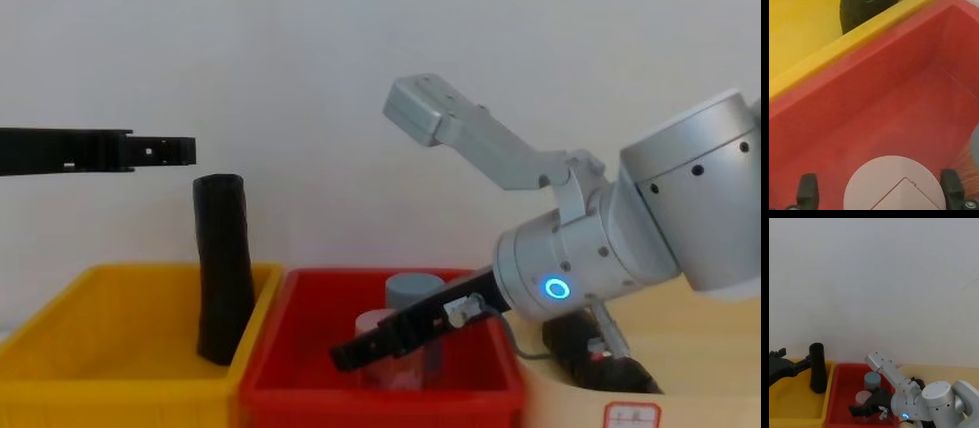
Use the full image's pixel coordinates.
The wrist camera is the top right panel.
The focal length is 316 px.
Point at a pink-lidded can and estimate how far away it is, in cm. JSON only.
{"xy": [893, 207], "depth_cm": 14.9}
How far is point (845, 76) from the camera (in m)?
0.211
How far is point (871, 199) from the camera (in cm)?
15.1
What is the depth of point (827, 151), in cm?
24.9
